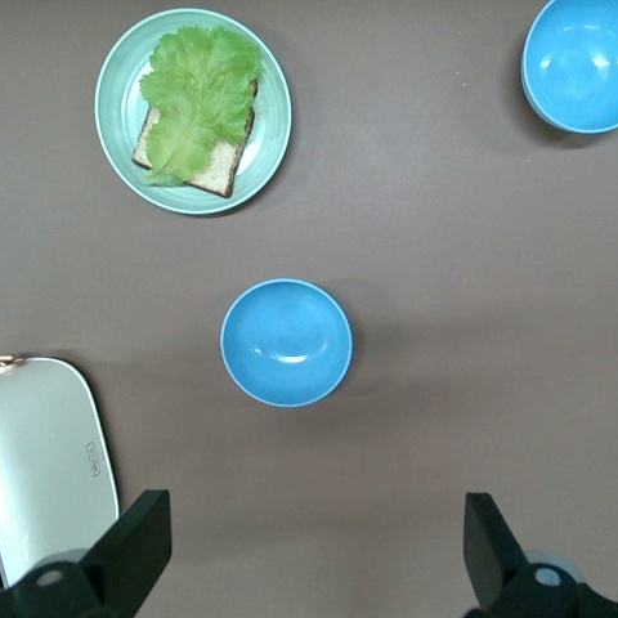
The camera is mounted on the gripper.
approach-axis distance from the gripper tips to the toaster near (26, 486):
0.265 meters.
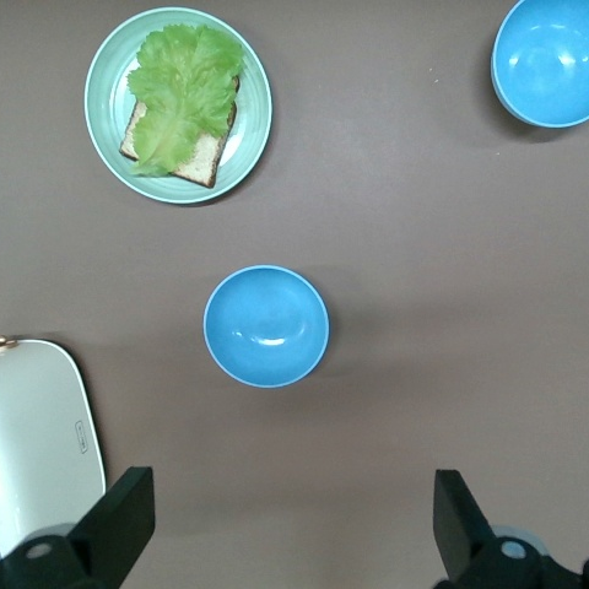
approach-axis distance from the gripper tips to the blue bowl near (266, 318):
0.388 meters.
